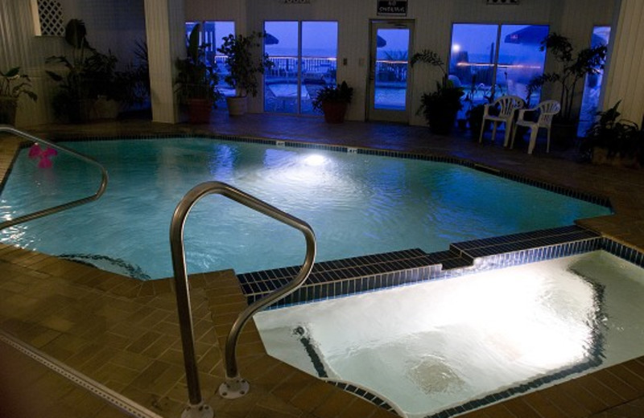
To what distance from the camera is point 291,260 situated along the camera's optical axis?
4.38m

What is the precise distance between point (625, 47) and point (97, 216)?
7.29 metres

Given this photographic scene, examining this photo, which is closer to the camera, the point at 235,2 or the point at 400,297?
the point at 400,297

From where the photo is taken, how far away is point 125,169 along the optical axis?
727 centimetres

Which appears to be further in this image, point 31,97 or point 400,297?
point 31,97

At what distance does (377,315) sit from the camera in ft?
11.3

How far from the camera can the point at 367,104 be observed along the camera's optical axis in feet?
38.2

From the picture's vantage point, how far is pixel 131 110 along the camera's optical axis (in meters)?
12.0

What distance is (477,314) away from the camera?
11.7ft

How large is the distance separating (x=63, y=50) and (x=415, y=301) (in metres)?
9.42

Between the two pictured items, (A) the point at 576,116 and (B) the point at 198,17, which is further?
(B) the point at 198,17

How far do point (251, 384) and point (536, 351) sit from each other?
6.17 ft

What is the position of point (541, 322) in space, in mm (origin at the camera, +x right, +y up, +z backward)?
(1508, -783, -3463)

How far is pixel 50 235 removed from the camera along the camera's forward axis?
185 inches

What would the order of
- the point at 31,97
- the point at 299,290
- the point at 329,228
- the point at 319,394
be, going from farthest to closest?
the point at 31,97, the point at 329,228, the point at 299,290, the point at 319,394

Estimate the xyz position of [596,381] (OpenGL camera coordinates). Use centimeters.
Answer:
(132, -83, -242)

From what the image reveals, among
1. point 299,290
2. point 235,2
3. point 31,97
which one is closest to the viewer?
point 299,290

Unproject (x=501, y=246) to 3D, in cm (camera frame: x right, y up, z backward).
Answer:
(150, -31, -421)

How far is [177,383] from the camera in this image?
2162 mm

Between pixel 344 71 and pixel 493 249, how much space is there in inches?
321

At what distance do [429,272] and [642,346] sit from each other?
1424mm

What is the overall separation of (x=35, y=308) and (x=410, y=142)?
23.3 feet

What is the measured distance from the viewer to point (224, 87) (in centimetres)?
1326
